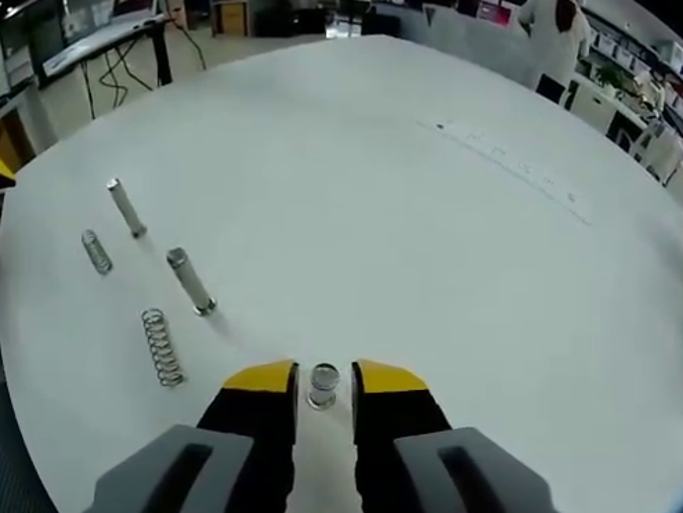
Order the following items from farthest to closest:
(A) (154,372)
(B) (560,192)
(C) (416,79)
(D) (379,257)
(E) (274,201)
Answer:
1. (C) (416,79)
2. (B) (560,192)
3. (E) (274,201)
4. (D) (379,257)
5. (A) (154,372)

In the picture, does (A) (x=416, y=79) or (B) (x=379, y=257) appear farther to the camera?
(A) (x=416, y=79)

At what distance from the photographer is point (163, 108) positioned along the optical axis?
381 mm

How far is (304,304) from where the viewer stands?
0.642 ft

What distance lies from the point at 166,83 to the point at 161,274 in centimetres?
77.4

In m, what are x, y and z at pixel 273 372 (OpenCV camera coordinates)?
(-0.024, 0.043, 0.099)

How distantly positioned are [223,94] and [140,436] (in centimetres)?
48.8

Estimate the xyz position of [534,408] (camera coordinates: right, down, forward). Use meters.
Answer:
(0.139, 0.109, 0.154)

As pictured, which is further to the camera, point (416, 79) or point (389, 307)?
point (416, 79)

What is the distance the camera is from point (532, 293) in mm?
214

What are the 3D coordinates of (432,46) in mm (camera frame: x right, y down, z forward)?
(375, -800, 885)

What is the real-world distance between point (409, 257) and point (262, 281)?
0.376 ft

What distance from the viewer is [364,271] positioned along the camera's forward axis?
0.217 metres

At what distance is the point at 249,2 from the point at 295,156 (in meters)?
4.942

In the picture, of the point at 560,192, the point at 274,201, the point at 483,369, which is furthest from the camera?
the point at 560,192

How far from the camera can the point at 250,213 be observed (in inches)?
9.59

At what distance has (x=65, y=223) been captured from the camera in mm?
215

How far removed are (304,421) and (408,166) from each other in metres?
0.267

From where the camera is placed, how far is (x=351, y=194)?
0.270 meters

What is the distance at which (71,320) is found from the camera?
157 millimetres

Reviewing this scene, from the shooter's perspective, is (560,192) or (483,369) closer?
(483,369)

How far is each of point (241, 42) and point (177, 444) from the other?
16.180ft

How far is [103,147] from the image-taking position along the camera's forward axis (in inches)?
12.13
